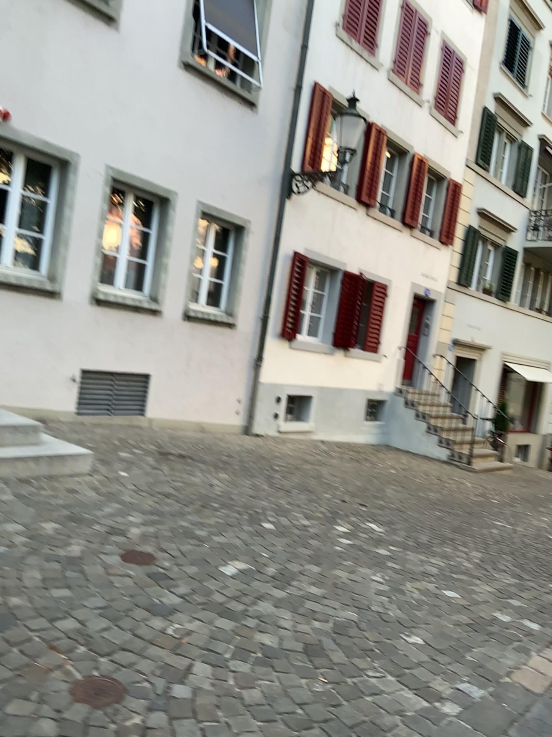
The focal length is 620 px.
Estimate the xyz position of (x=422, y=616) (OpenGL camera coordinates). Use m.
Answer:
(0.79, -1.37, -3.30)

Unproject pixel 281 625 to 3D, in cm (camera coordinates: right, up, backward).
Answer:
(3, -122, -284)

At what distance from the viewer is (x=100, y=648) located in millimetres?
2336

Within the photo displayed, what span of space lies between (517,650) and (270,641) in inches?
53.9

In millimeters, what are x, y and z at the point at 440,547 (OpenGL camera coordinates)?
(1280, -1446, -4777)

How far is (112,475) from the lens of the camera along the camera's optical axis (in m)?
4.83

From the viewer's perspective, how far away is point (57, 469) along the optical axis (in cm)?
456

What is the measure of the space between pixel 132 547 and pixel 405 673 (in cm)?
159

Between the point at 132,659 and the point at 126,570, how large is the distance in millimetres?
817

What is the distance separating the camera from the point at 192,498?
15.5 feet

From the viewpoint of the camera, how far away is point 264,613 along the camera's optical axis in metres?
2.93

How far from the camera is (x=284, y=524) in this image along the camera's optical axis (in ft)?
14.9

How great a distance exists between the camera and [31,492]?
155 inches

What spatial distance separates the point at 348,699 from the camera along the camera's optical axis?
2.34 meters

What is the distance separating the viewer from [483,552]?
16.0 feet
